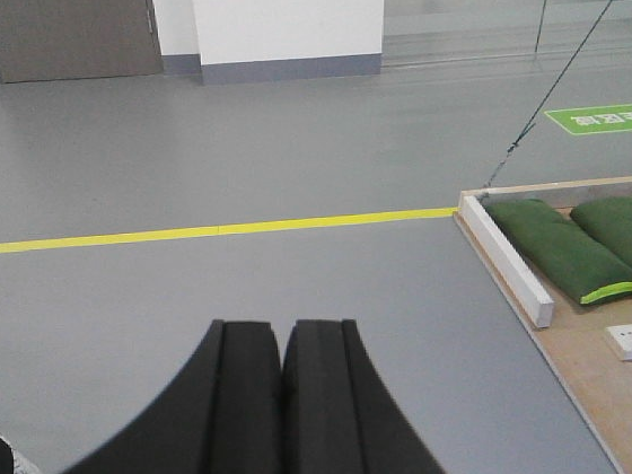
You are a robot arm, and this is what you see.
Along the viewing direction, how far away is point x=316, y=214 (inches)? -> roughly 72.5 in
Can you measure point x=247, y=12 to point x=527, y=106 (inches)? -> roughly 55.5 in
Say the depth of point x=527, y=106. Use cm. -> roughly 254.0 cm
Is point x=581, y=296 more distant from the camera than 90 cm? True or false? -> true
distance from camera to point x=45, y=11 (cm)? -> roughly 288.9 cm
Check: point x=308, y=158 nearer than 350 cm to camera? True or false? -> true
